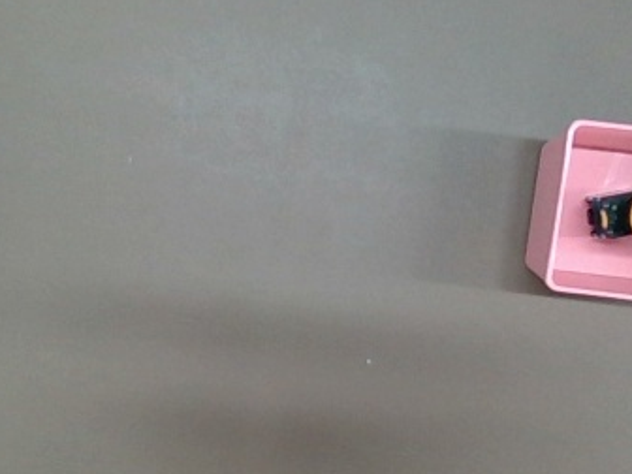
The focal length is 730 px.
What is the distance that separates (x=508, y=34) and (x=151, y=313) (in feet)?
1.08

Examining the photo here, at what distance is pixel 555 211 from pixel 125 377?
12.89 inches

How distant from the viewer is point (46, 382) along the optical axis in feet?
1.76

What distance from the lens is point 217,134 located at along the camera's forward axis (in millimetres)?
531

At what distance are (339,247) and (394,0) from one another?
7.07 inches

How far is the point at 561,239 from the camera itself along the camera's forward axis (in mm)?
542

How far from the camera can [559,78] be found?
1.762ft

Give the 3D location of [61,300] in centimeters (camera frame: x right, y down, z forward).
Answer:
(-19.1, 4.7, 53.3)

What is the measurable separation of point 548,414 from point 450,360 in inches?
3.38

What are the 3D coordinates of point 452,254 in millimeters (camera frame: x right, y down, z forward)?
(99, 14, 541)

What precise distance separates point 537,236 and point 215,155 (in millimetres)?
235

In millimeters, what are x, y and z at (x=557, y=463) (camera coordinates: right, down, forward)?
(183, 173, 552)

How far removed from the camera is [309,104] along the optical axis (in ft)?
1.75

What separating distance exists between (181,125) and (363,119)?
0.433 feet

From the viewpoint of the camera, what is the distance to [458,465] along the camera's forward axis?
0.55 metres

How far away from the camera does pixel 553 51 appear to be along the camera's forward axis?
0.54 m

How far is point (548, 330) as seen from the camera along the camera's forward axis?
54.6 centimetres

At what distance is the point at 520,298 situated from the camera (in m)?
0.54
